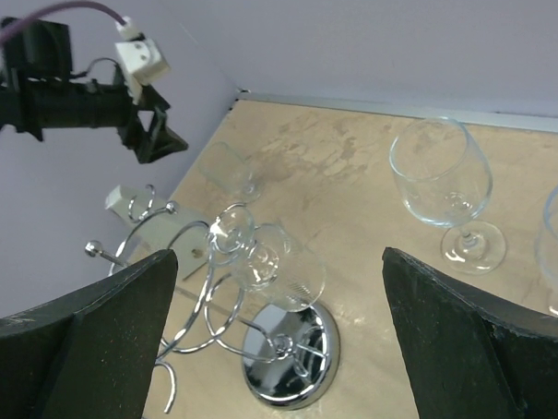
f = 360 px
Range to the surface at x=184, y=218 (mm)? Roughly 644 millimetres from the viewpoint.
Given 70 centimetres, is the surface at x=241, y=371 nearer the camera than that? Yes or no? yes
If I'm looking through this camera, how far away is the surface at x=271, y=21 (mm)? It's 630 millimetres away.
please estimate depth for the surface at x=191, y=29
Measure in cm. About 82.5 centimetres from the camera.
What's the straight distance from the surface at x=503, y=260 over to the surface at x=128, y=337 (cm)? Roughly 41.2 centimetres in a straight line.
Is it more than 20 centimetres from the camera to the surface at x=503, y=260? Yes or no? yes
